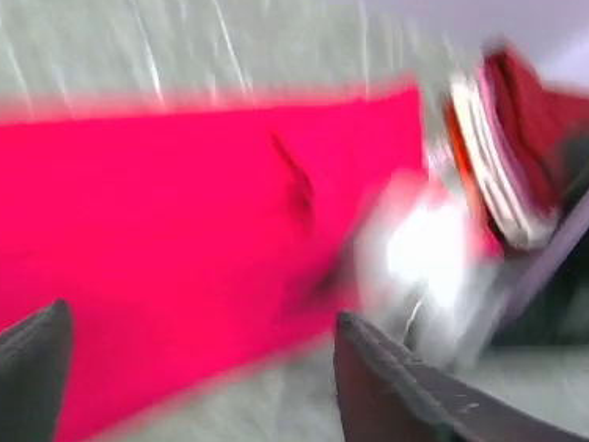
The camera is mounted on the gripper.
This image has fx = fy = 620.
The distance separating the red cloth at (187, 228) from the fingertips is 35.3 cm.
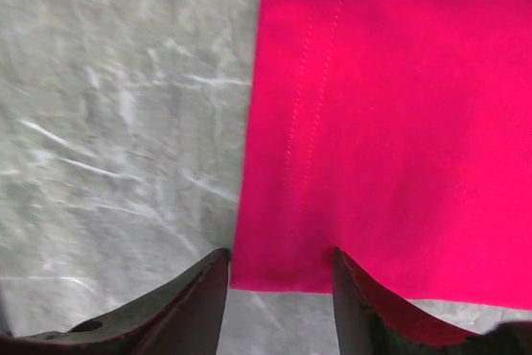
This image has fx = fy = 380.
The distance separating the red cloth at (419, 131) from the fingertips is 7.0 cm.
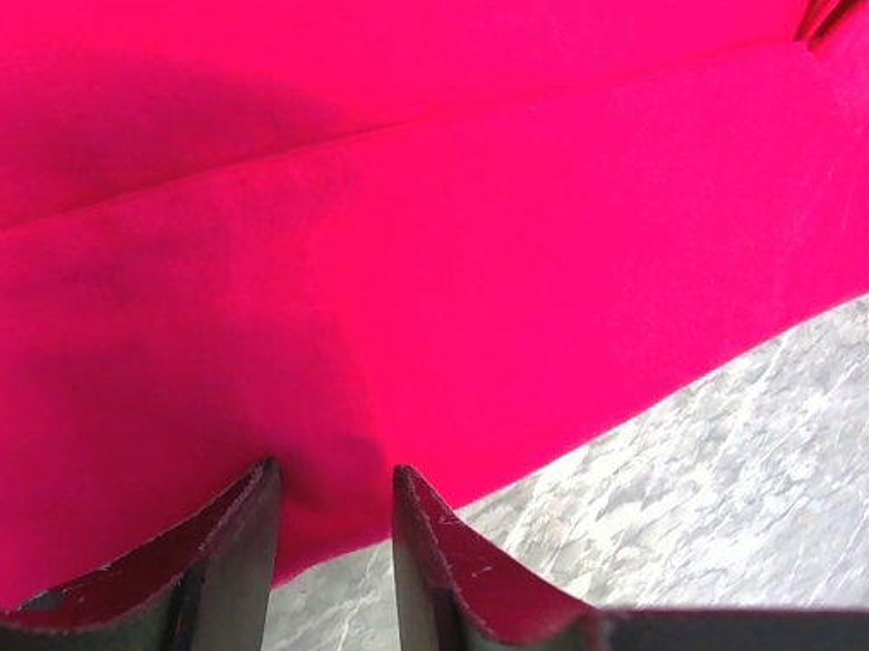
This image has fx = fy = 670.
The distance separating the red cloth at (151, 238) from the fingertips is 6.3 cm.
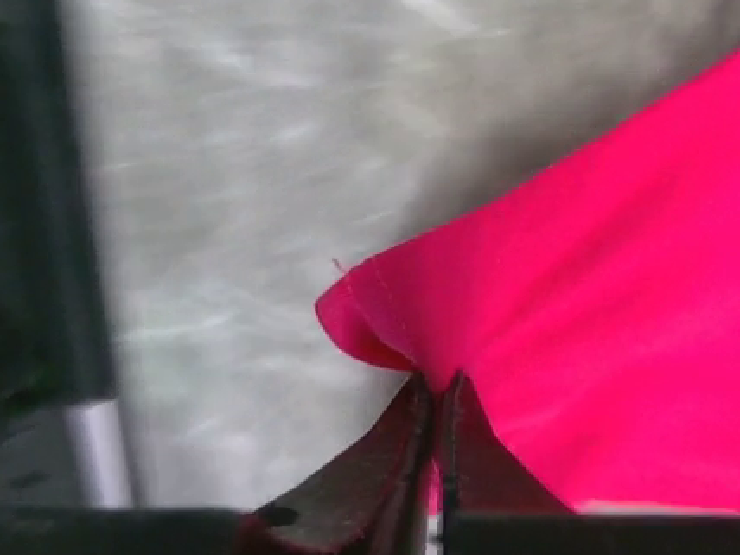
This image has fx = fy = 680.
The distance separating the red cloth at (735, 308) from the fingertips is 10.1 cm.
